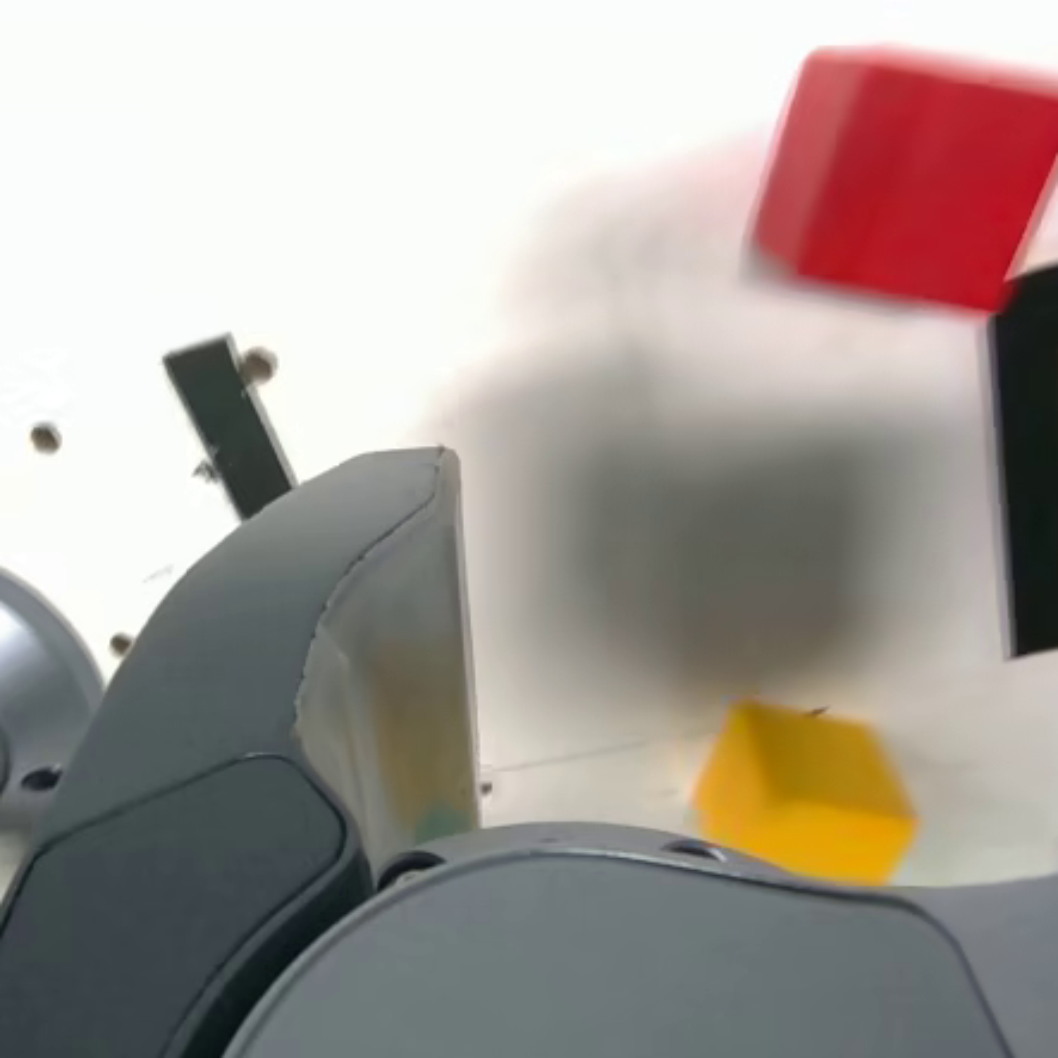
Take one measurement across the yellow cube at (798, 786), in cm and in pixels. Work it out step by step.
Physical size ≈ 6.1 cm
Endpoints: (708, 754), (916, 830)
Size in pixels = √((916 - 708)² + (830 - 754)²) = 221 px
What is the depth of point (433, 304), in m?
0.22
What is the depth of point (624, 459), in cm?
23.7
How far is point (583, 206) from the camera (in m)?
0.21
